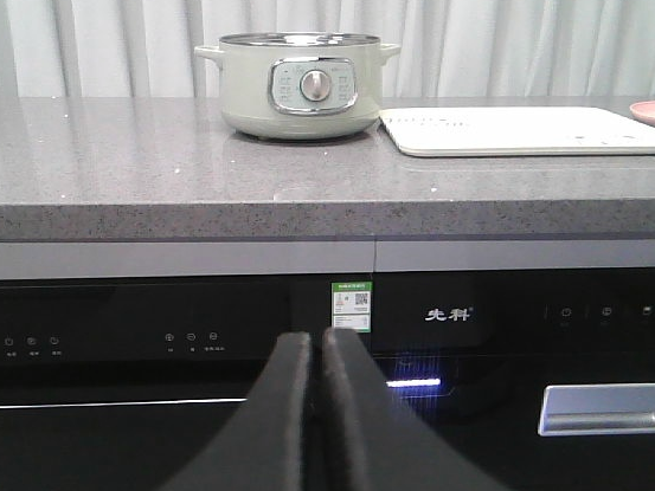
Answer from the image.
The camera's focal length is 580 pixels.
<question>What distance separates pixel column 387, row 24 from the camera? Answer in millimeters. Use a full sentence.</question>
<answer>Looking through the camera, pixel column 387, row 24 is about 1146 millimeters away.</answer>
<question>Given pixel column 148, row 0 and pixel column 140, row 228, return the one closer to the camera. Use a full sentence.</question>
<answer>Of pixel column 148, row 0 and pixel column 140, row 228, nearest the camera position is pixel column 140, row 228.</answer>
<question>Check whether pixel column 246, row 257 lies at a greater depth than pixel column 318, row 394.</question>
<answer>Yes.</answer>
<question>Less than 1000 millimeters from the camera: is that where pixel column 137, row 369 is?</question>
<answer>Yes.</answer>
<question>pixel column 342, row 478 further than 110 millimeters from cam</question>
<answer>No.</answer>
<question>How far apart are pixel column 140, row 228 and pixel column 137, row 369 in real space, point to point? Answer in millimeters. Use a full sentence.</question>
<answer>The 3D distance between pixel column 140, row 228 and pixel column 137, row 369 comes to 178 millimeters.</answer>
